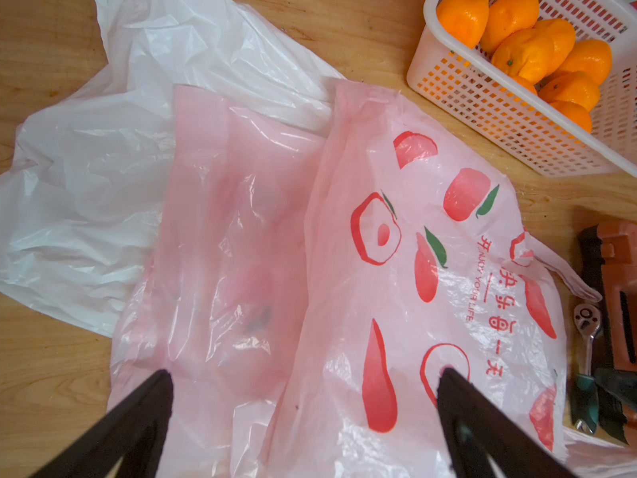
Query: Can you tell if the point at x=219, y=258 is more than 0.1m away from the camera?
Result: Yes
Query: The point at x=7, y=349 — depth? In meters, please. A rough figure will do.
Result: 0.22m
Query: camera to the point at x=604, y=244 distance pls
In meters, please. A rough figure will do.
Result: 0.41m
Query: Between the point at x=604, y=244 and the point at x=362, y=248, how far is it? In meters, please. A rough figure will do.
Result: 0.44m
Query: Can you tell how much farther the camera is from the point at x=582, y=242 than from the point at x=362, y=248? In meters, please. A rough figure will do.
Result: 0.25m
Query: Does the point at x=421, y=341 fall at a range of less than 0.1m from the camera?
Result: No
